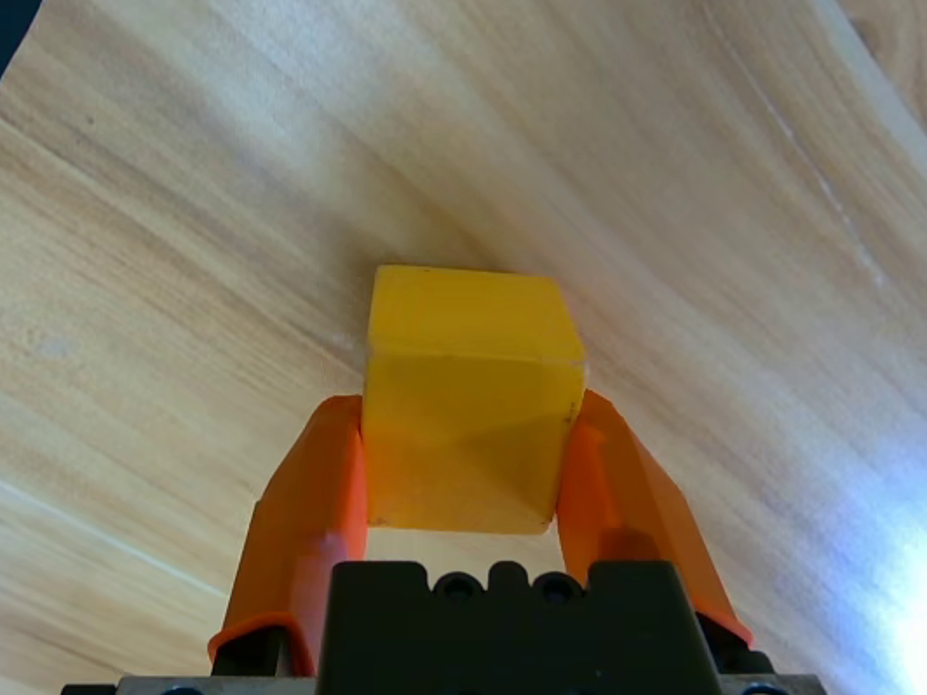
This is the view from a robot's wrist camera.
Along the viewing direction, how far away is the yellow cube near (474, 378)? Roughly 12.0cm.
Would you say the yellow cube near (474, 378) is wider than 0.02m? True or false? True.
